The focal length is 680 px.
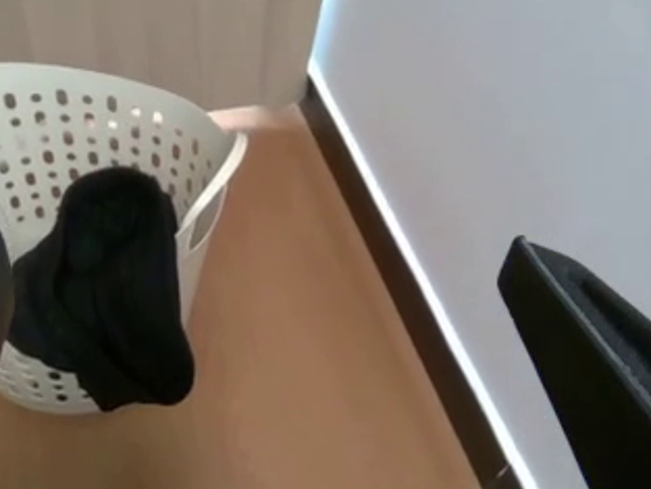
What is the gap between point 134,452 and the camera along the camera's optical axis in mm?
858

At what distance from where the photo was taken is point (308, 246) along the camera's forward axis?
1149 mm

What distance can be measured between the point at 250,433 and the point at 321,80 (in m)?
0.664

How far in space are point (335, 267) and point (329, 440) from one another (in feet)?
1.000

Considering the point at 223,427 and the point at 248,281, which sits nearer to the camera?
the point at 223,427

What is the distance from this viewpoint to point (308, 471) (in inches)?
35.06

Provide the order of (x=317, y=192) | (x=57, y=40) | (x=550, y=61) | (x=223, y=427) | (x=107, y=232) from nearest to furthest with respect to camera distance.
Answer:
(x=107, y=232) → (x=550, y=61) → (x=223, y=427) → (x=57, y=40) → (x=317, y=192)

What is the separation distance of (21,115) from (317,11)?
1.855 feet

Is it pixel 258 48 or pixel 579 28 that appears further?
pixel 258 48

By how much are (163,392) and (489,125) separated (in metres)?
0.489

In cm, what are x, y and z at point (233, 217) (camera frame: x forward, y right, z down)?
(116.3, -16.0, -4.6)

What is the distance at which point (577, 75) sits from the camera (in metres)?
0.706

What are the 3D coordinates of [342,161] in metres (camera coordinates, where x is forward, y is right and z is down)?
(1.220, 0.023, -0.144)

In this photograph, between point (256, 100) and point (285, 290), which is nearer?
point (285, 290)

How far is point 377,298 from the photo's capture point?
1.103 m

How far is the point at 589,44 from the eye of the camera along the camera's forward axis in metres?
0.685

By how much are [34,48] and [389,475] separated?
0.849m

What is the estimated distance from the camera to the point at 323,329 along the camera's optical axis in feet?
3.427

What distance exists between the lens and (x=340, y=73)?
1197mm

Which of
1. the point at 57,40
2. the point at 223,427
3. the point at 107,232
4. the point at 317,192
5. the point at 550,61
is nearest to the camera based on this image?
the point at 107,232

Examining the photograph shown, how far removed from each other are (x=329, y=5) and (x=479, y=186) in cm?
50.4

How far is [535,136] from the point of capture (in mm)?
769

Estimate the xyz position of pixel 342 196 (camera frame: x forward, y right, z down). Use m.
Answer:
(1.234, 0.024, -0.083)
